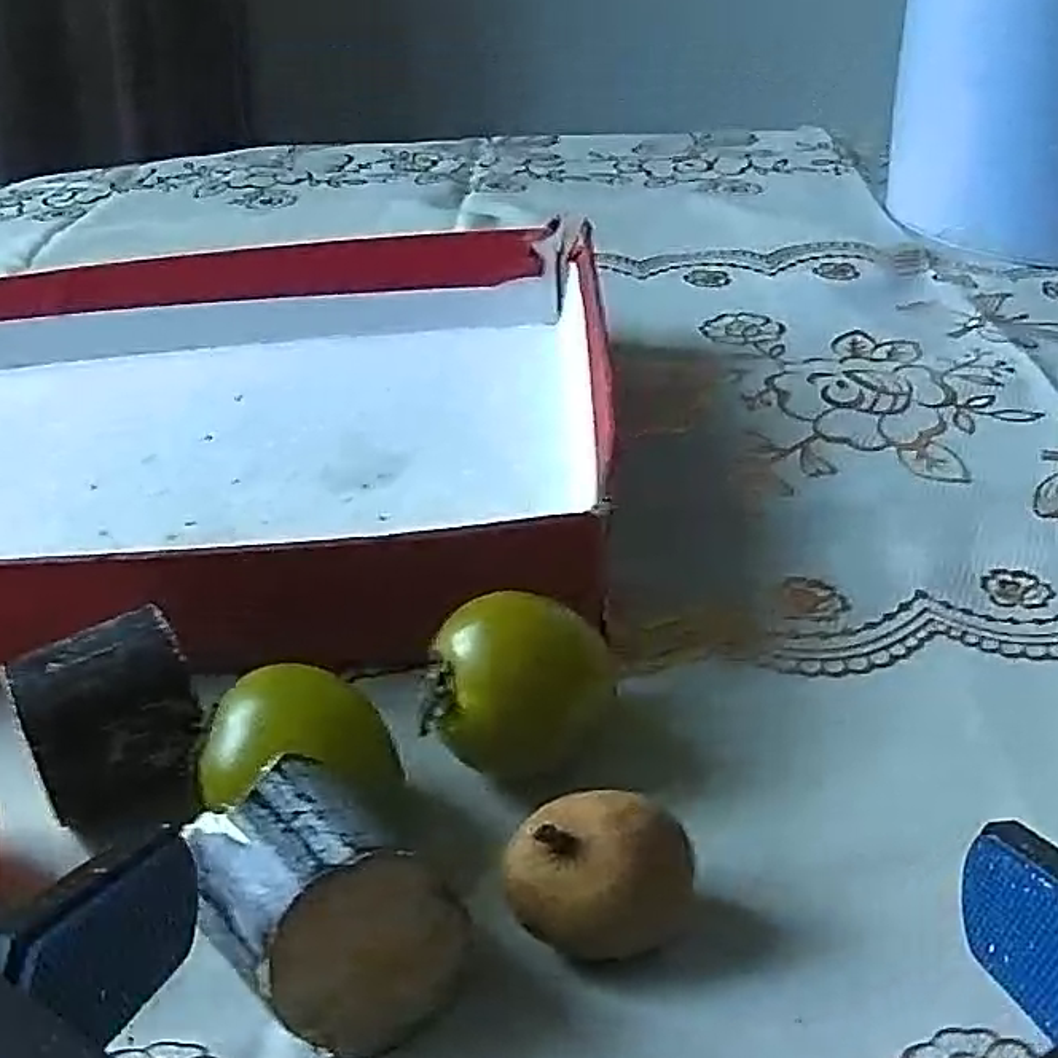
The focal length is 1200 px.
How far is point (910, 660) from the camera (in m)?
0.254
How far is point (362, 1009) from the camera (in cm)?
16.4
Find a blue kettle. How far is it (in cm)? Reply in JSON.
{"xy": [1057, 126], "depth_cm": 46.5}
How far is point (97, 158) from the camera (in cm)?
122.4
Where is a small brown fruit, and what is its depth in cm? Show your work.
Location: (596, 867)
Opposite edges: (504, 876), (693, 876)
Size in pixels = 693 - 504 = 189 px
Physical size ≈ 2.9 cm
Depth = focal length × physical size / size in pixels = 1200 × 2.9 / 189 = 18.4 cm
